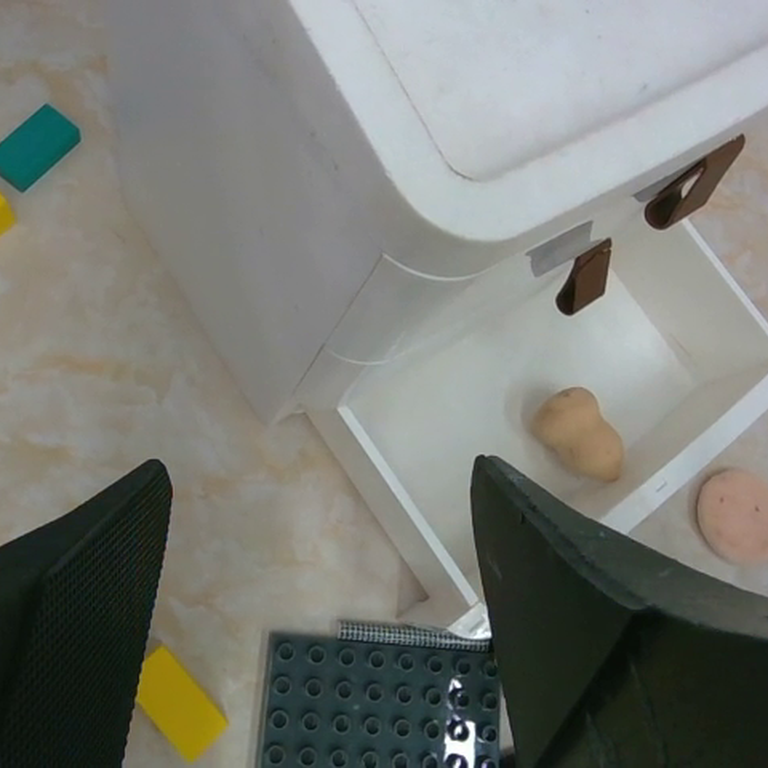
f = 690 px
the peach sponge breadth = 3.5 centimetres.
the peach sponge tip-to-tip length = 5.7 centimetres.
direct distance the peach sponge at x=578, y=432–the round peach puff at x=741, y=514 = 14.0 centimetres.
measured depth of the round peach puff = 42.5 centimetres.
